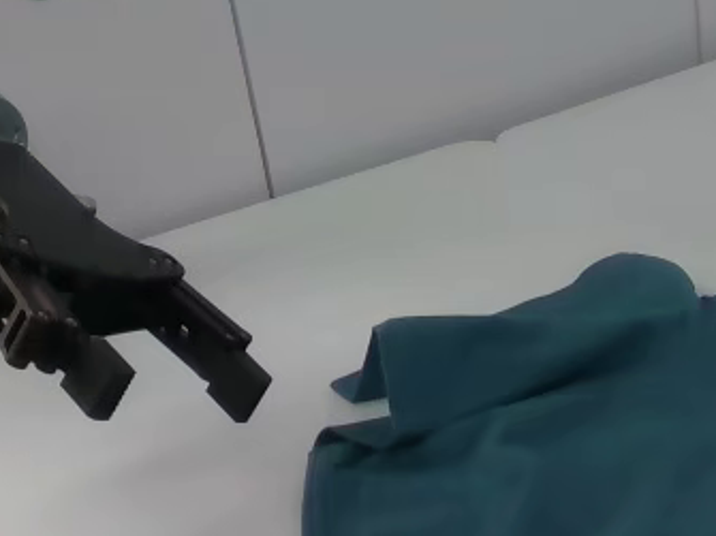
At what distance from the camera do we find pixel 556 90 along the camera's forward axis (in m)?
0.99

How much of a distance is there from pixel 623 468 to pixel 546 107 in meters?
0.48

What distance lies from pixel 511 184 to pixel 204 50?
0.747 feet

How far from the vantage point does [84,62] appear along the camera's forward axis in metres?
0.84

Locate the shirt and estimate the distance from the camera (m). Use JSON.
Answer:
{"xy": [689, 513], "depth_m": 0.523}

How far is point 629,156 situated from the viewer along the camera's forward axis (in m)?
0.88

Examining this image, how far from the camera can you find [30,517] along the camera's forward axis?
0.60m

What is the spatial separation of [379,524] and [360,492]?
2.7 centimetres

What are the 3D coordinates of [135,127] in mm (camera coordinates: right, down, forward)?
(-151, -95, 868)

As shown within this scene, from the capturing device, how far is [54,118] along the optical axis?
0.84 metres

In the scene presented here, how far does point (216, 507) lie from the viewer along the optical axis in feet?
1.91

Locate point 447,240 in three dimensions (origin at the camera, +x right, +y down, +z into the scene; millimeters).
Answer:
(56, -17, 810)

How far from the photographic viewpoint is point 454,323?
0.63m

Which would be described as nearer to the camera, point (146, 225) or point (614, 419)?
point (614, 419)

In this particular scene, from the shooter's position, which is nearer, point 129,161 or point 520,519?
point 520,519

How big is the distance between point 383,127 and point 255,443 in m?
0.37

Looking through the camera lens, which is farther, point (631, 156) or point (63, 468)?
point (631, 156)

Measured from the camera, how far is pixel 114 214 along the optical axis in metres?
0.89
